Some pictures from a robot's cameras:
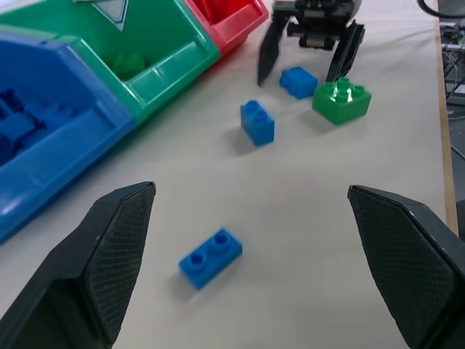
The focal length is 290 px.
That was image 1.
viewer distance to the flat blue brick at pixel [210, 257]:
149 millimeters
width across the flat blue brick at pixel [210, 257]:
17 millimeters
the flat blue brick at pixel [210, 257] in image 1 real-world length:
32 millimeters
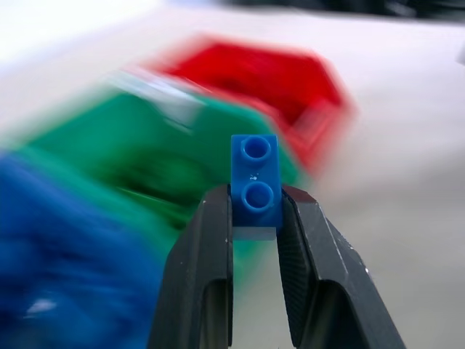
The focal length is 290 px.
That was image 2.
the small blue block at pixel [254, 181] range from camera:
87 millimeters
